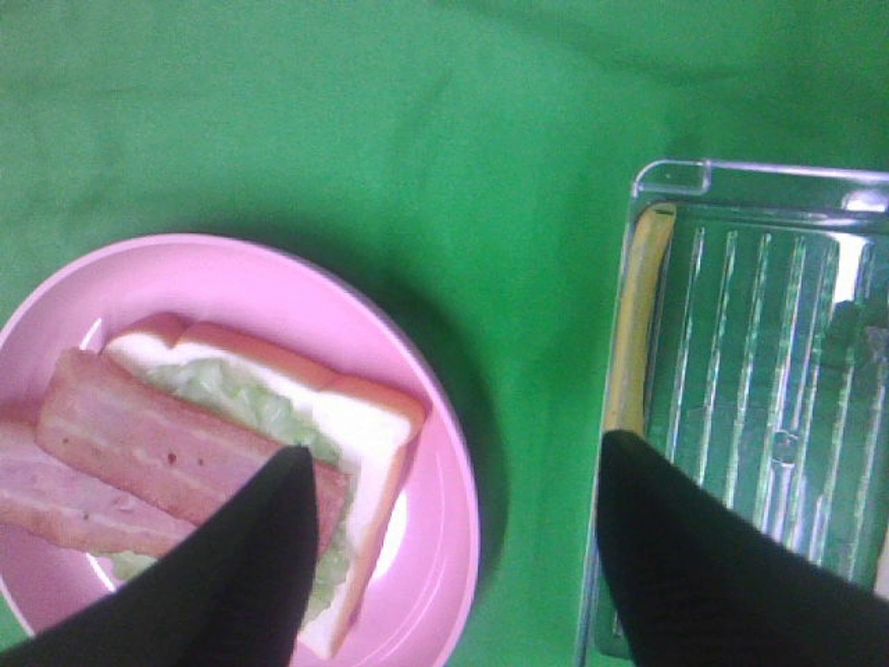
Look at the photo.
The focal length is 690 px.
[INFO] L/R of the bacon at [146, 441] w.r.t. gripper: left
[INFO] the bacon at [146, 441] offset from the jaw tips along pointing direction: 5.3 in
